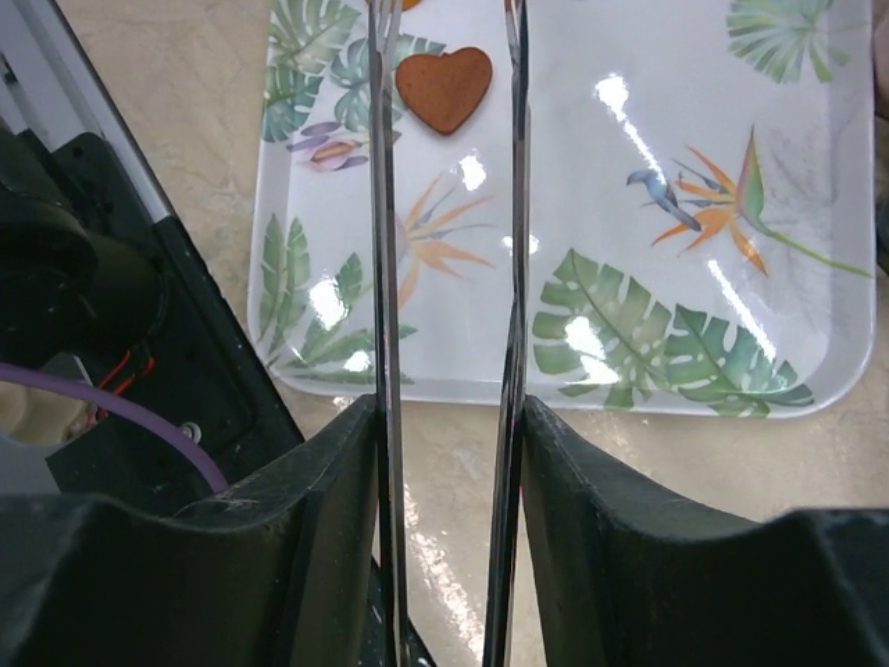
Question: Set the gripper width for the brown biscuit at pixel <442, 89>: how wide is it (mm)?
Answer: Approximately 47 millimeters

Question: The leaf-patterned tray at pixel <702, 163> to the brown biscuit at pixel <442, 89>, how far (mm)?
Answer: Approximately 140 millimeters

